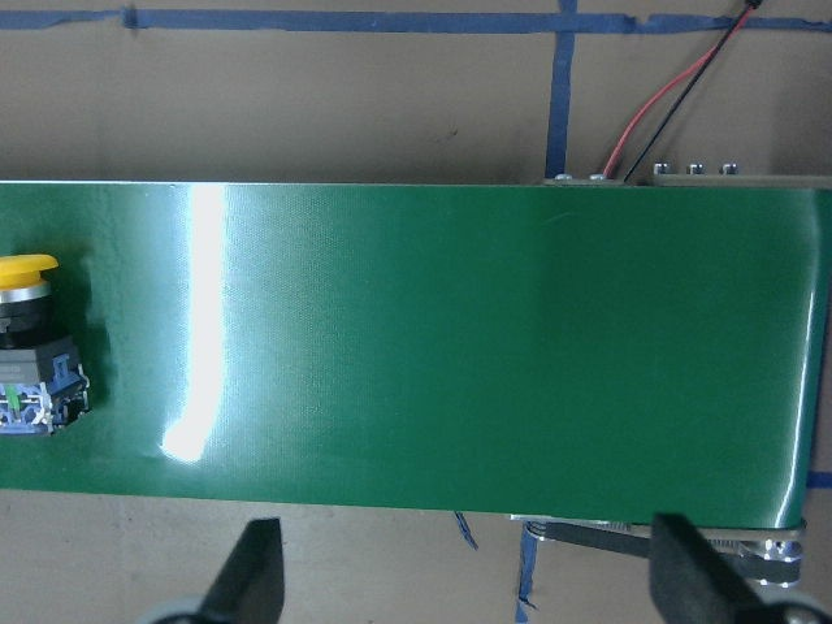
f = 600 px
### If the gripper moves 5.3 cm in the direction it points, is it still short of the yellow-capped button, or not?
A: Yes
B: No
A

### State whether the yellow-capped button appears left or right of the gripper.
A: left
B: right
A

